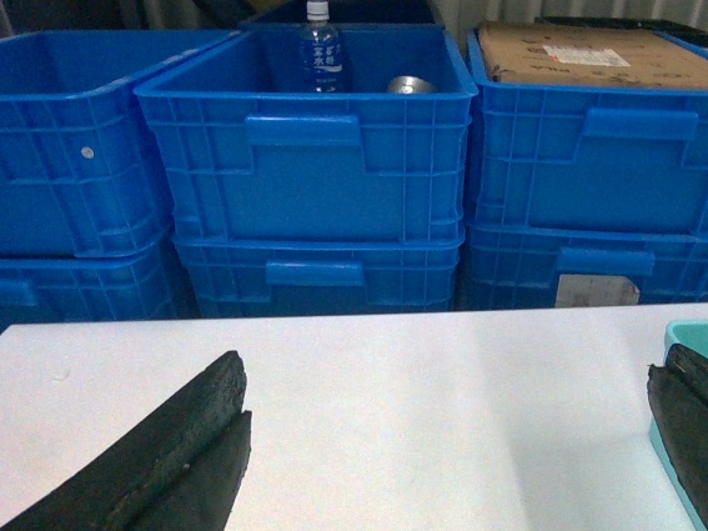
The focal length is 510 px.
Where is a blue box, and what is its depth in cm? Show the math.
Location: (276, 161)
Edges: (155, 134), (465, 134)
Span in the image = 465 - 155 = 310 px
True span ≈ 28.7 cm
Depth = focal length · true span / span in the image = 510 · 28.7 / 310 = 47.2 cm
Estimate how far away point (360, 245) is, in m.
0.53
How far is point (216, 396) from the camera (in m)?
0.09
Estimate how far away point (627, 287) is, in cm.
59.3
